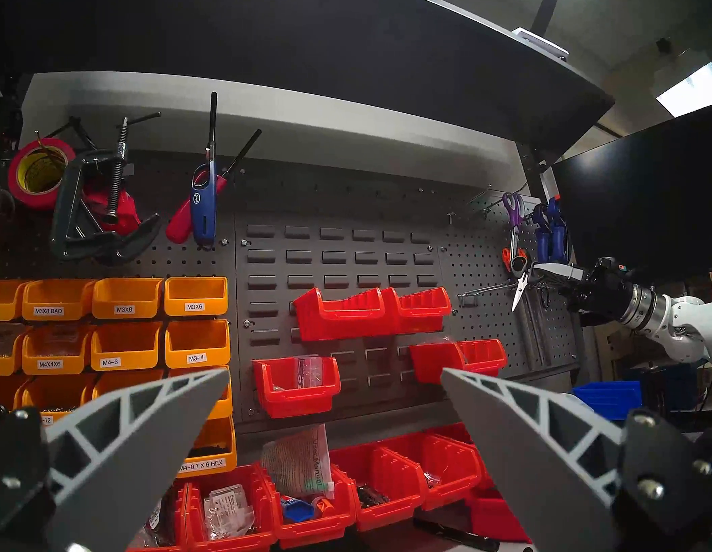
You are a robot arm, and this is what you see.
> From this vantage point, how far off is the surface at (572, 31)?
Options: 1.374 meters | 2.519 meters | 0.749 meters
1.374 meters
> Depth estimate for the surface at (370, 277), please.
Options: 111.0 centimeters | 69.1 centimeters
69.1 centimeters
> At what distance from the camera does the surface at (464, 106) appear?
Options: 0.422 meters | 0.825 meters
0.825 meters
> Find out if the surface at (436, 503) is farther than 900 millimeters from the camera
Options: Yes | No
No
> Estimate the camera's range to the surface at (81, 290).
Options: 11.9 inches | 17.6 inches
17.6 inches
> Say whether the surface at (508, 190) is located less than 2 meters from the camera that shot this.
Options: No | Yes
Yes
